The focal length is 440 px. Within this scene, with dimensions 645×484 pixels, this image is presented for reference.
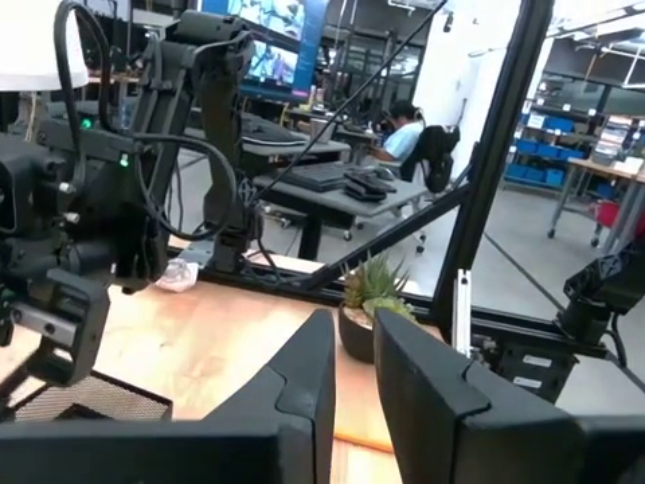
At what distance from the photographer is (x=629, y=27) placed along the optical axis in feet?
15.944

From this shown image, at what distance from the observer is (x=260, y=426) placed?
35mm

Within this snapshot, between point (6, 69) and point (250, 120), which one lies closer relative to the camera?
point (6, 69)

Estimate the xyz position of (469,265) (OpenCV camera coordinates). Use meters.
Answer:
(0.232, 0.037, 0.695)

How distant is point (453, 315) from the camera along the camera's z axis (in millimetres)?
671

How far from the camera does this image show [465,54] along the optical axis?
4.559 m

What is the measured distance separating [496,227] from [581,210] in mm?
1558

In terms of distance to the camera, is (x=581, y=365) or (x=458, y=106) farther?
(x=458, y=106)

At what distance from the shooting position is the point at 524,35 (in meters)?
0.579

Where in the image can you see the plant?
(371, 304)

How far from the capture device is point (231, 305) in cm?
64.2

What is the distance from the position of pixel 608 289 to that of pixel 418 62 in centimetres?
439.8

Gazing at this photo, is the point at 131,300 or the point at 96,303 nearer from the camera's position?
the point at 96,303

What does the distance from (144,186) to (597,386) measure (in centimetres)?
291.2

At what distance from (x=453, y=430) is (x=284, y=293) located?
653mm

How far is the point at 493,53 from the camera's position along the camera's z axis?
4.469m

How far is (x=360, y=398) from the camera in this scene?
504mm

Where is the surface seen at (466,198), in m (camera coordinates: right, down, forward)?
(0.216, -0.065, 0.659)
